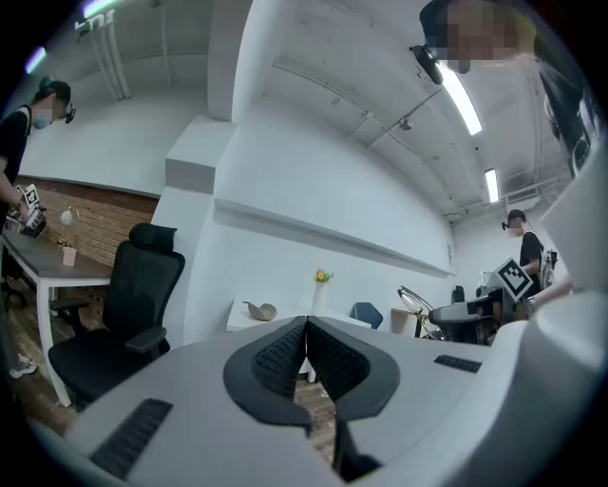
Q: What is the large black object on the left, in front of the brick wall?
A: An office chair
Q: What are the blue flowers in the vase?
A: The flowers in the vase are yellow, not blue.
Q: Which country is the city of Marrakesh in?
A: Marrakesh is in Morocco.
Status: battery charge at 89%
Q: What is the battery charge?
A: 89%
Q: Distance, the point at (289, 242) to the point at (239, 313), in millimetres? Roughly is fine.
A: 777
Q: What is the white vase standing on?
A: A white table
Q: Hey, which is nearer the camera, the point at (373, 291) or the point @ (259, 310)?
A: point @ (259, 310)
